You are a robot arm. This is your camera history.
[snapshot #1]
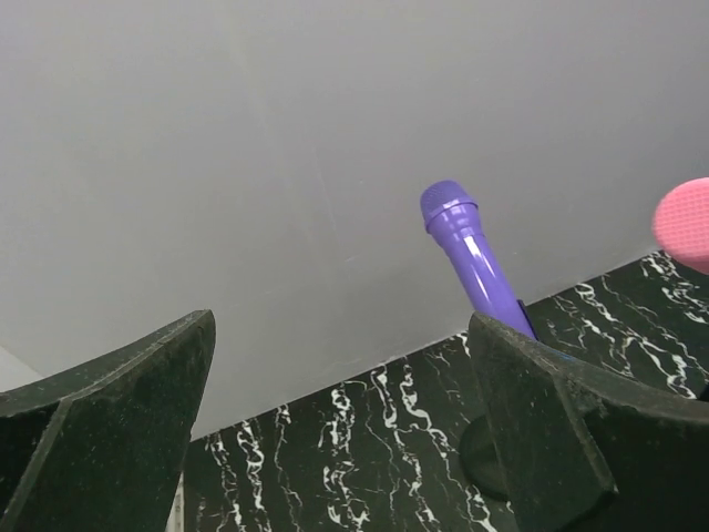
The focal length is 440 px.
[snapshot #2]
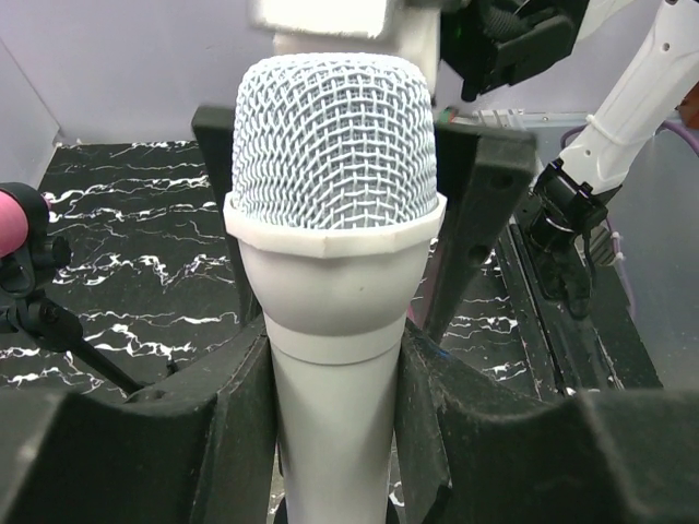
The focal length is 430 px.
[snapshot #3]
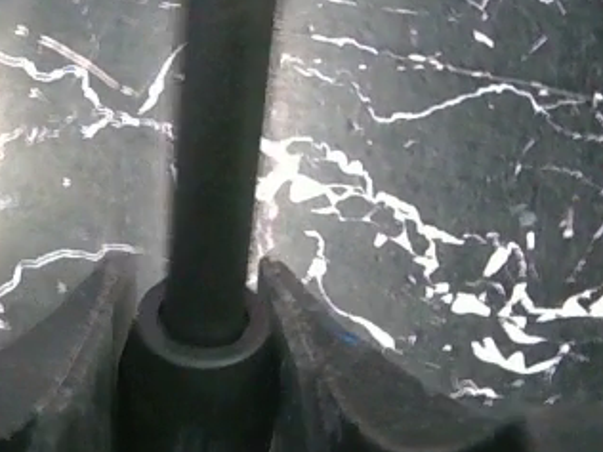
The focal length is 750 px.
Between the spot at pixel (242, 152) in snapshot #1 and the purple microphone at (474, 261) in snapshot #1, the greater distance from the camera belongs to the spot at pixel (242, 152) in snapshot #1.
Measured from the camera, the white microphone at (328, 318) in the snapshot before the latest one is 9 centimeters away.
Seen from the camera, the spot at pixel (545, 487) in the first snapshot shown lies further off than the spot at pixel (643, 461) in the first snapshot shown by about 3 centimeters.
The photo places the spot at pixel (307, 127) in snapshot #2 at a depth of 7 centimeters.
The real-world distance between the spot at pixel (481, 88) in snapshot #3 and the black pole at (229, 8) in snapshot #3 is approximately 22 centimeters.
